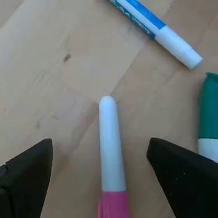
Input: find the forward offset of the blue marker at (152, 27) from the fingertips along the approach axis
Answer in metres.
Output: Roughly 0.005 meters
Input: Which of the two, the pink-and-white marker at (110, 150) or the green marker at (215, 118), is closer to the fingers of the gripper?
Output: The pink-and-white marker
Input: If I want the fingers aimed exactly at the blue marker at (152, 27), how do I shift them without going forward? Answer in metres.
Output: Right by 0.024 meters / up by 0.061 meters
